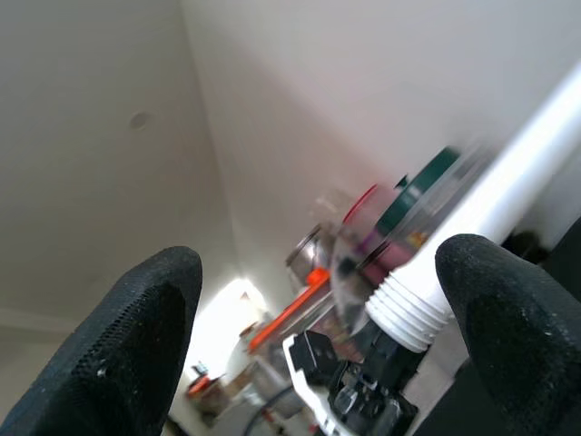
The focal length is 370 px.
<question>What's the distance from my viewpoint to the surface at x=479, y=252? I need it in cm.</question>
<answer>approximately 8.5 centimetres</answer>
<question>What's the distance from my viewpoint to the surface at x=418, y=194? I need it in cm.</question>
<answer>approximately 91.6 centimetres</answer>
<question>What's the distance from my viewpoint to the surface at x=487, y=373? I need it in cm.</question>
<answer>approximately 7.8 centimetres</answer>
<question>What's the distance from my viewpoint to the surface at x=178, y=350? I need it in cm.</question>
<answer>approximately 7.9 centimetres</answer>
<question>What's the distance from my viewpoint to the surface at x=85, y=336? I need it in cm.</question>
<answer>approximately 6.2 centimetres</answer>
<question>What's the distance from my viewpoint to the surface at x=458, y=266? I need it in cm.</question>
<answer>approximately 8.9 centimetres</answer>
